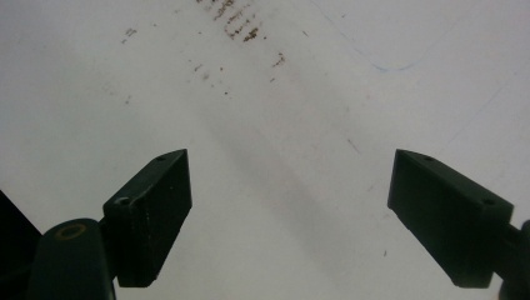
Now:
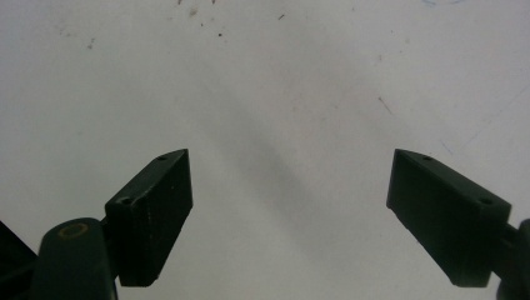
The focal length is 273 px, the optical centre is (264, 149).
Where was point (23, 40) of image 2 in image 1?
[77, 97]
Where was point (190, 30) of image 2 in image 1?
[203, 90]
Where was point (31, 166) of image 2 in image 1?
[75, 194]
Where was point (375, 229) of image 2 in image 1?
[348, 244]
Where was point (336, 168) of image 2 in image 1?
[315, 194]
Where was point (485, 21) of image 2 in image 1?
[423, 84]
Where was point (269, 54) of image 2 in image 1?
[262, 107]
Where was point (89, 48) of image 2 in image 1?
[126, 103]
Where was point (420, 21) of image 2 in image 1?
[375, 84]
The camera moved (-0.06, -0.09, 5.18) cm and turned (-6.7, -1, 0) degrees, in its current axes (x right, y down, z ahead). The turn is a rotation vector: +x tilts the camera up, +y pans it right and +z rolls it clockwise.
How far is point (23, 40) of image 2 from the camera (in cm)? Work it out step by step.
In image 1: (77, 97)
Lens distortion: small
With the camera's turn undone = (77, 97) rotated by (6.7, 1, 0) degrees = (79, 64)
Shift in x = 79 - 23 = 56 px
Pixels from centre = 79 - 264 = -185 px
Depth = (focal length × move right - pixels from centre × move ahead) / shift = (273 × (-0.06) - (-185) × 5.18) / 56 = (-16.38 - (-958.3)) / 56 = 941.92 / 56 = 16.8 cm
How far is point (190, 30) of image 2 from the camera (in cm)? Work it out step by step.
In image 1: (203, 90)
Lens distortion: small
With the camera's turn undone = (203, 90) rotated by (6.7, 1, 0) degrees = (206, 56)
Shift in y = 56 - 30 = 26 px
Pixels from centre = 56 - 149 = -93 px
Depth = (focal length × move down - pixels from centre × move ahead) / shift = (273 × (-0.09) - (-93) × 5.18) / 26 = (-24.57 - (-481.74)) / 26 = 457.17 / 26 = 17.6 cm
